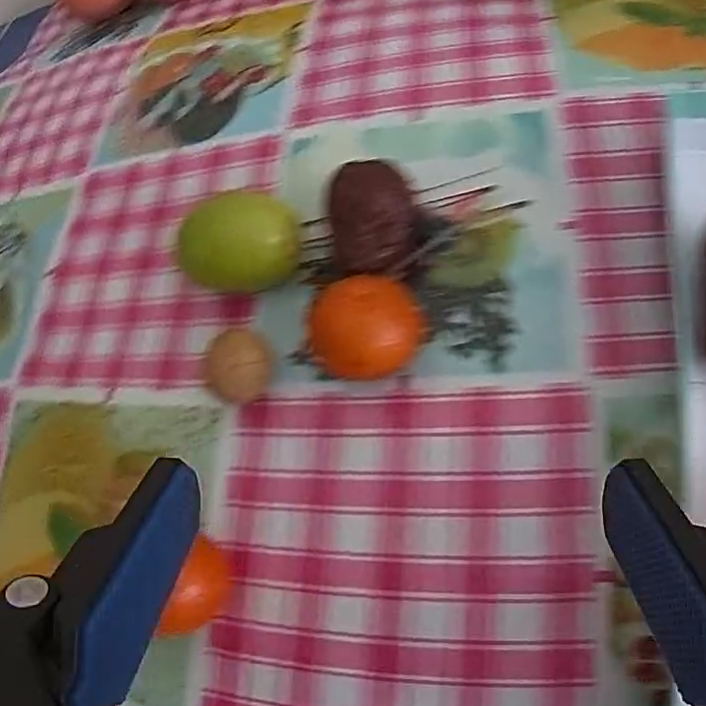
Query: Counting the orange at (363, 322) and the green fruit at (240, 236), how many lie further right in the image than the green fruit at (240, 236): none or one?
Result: one
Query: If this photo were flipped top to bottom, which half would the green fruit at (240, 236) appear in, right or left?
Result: left
